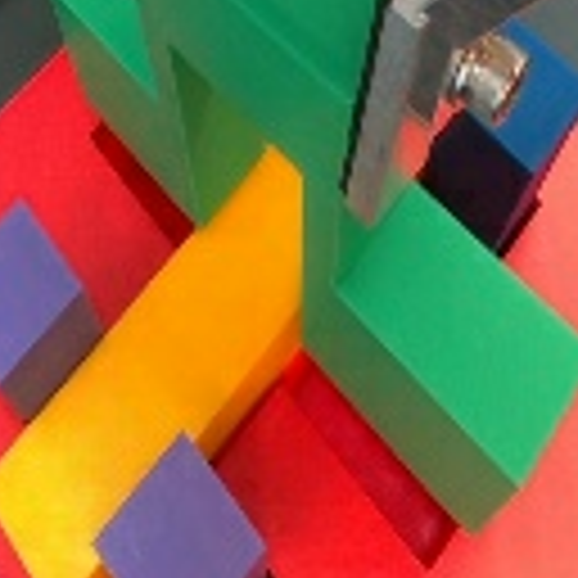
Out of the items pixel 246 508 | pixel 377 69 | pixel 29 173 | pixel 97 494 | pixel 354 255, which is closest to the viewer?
pixel 377 69

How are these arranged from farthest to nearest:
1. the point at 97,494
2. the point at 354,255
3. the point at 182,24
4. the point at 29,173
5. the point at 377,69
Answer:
1. the point at 29,173
2. the point at 97,494
3. the point at 354,255
4. the point at 182,24
5. the point at 377,69

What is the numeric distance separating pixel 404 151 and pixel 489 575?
0.432ft

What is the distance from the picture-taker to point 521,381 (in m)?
0.17

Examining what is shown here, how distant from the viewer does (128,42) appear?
20.5cm

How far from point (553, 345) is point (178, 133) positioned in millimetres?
105

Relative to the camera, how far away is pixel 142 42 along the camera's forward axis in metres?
0.20

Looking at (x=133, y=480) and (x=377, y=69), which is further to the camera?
(x=133, y=480)

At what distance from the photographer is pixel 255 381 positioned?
0.731ft

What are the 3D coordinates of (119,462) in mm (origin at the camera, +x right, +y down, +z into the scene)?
(-49, 37, 204)

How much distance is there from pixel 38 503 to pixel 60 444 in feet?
0.04

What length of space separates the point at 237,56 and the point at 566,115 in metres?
0.11

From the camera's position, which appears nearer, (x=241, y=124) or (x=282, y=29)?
(x=282, y=29)

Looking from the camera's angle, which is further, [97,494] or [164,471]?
[97,494]

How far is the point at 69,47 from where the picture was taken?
0.765 feet

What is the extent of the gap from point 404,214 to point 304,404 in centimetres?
10.9

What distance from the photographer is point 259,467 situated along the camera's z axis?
23.2 cm

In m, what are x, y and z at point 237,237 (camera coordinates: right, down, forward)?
(-0.017, -0.013, 0.224)

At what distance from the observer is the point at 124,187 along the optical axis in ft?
0.85

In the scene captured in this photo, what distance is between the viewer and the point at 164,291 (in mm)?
218

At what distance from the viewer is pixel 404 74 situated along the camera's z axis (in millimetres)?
113

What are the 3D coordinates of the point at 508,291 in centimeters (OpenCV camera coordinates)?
(5.3, 0.0, 18.0)

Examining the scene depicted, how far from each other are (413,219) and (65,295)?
0.09m
